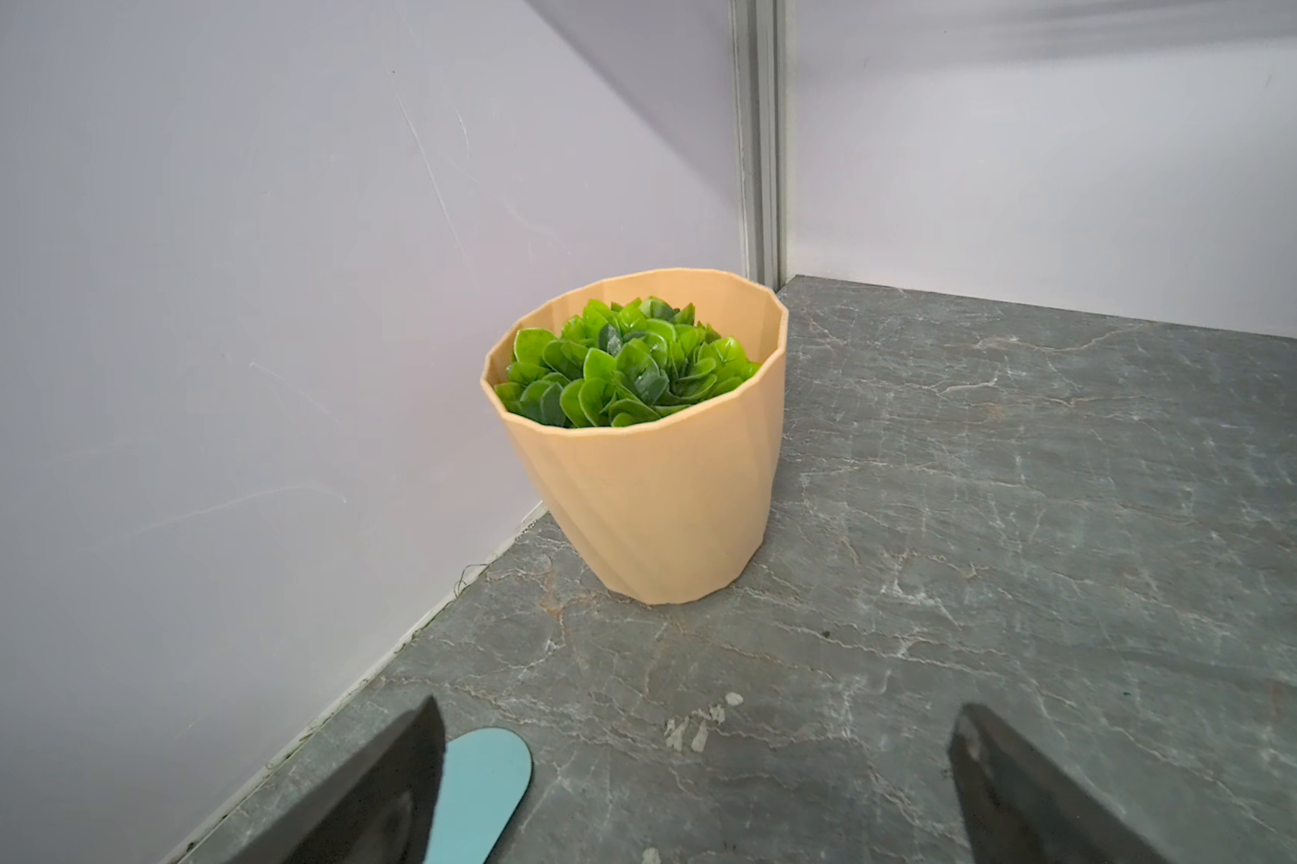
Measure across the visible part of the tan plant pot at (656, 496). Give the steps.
Physical size: about 11.3 cm
Edge pixels: (541, 495), (784, 364)
Size in the image = sqrt((784 - 541)^2 + (495 - 364)^2) = 276 px
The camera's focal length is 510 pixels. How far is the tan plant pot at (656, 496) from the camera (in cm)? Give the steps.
Depth = focal length * physical size / size in the image = 510 * 11.3 / 276 = 20.9 cm
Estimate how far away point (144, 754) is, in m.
0.22
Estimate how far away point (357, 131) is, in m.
0.23
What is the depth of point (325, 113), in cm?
22.2
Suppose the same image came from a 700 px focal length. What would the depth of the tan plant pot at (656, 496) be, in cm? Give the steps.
Depth = focal length * physical size / size in the image = 700 * 11.3 / 276 = 28.7 cm
